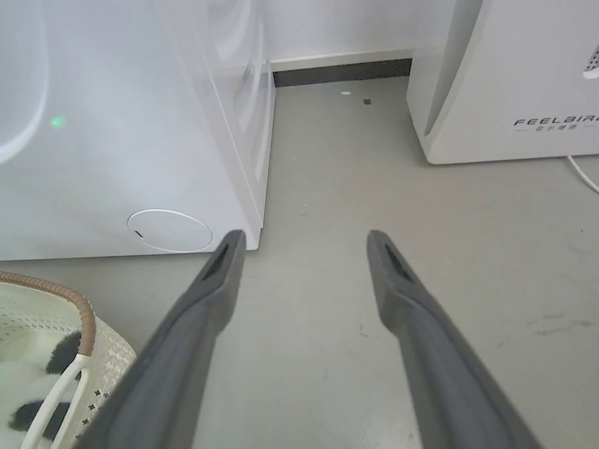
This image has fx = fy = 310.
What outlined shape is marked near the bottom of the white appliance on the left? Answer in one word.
Oval

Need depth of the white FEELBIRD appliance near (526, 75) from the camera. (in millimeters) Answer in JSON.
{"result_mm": 407}

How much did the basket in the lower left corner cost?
I can't tell the basket's price from a photo.

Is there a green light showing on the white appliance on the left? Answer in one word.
Yes

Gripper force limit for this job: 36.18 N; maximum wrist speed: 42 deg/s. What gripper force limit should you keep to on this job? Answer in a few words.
36.18 N

